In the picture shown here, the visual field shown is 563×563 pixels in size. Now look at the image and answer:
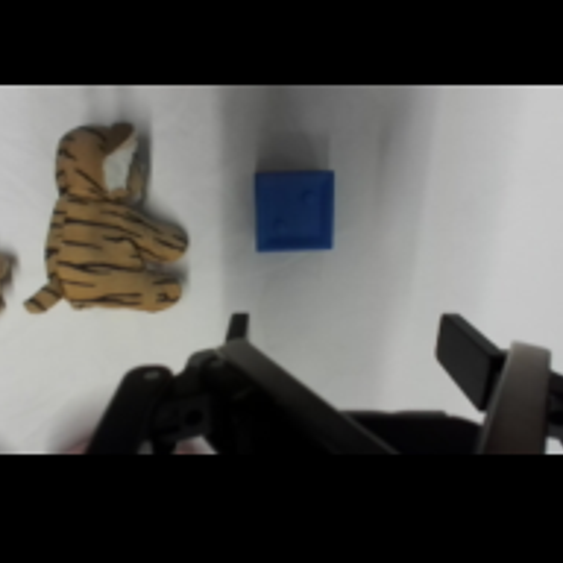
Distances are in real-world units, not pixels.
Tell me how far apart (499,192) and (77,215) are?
33.0 centimetres

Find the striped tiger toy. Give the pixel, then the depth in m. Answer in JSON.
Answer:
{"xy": [109, 227], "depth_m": 0.236}

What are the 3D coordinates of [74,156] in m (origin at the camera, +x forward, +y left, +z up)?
(0.224, 0.133, 0.080)

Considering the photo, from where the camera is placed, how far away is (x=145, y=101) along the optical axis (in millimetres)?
263

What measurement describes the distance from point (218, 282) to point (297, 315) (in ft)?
0.252

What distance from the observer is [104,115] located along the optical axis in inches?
10.37

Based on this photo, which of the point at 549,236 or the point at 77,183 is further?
the point at 549,236

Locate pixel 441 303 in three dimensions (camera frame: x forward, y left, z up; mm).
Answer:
(330, -147, -20)

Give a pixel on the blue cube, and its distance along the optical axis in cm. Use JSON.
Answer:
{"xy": [294, 209], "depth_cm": 25.1}

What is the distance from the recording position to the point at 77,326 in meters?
0.309

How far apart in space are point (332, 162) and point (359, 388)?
0.213 m

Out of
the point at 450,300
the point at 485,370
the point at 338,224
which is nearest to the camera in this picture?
the point at 485,370

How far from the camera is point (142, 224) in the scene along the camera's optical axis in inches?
9.97

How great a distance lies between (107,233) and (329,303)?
0.189 m

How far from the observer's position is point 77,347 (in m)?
0.314

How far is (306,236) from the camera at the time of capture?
0.256 meters

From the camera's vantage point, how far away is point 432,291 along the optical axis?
325mm

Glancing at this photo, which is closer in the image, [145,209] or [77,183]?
[77,183]

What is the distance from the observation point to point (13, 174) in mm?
270
